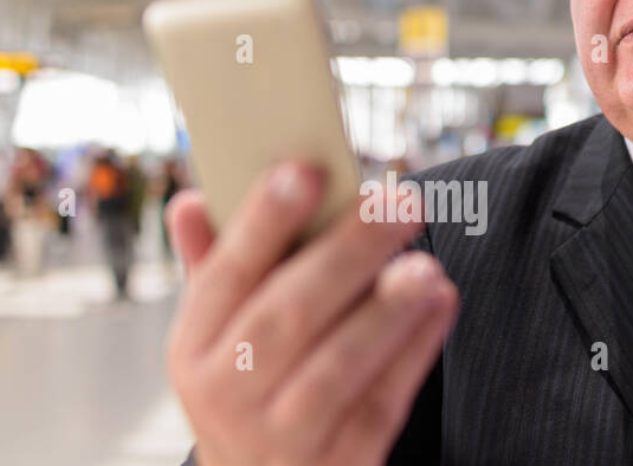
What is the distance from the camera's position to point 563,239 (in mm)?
1531

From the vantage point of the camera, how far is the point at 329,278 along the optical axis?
0.72 metres

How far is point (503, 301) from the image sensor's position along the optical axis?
4.91 feet

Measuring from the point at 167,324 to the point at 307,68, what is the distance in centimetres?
1109

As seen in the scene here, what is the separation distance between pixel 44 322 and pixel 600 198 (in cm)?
1142

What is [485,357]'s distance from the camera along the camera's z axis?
1.45 meters

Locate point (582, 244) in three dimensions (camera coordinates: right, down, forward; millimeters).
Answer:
(395, 17, 1505)

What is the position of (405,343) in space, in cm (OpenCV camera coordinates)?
(7, 8, 77)

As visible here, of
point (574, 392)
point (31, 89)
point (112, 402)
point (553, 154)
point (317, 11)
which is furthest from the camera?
point (31, 89)

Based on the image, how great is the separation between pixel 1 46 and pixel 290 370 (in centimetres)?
2808

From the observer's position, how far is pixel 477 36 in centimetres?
3116

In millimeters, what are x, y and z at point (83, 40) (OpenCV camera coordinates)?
(-7495, -6238, 34821)

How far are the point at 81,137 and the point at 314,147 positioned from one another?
33481 mm

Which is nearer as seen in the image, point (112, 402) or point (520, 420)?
point (520, 420)

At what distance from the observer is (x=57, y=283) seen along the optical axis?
16552mm

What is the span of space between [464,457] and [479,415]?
0.06 metres

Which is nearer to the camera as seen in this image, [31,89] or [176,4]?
[176,4]

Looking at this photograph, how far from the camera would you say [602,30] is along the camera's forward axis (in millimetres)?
1560

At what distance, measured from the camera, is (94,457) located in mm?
6687

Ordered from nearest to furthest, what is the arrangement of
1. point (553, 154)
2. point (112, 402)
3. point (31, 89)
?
1. point (553, 154)
2. point (112, 402)
3. point (31, 89)

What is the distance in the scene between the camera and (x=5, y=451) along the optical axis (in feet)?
22.5

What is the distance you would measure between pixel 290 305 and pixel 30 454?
645cm

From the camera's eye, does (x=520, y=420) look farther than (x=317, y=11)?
Yes
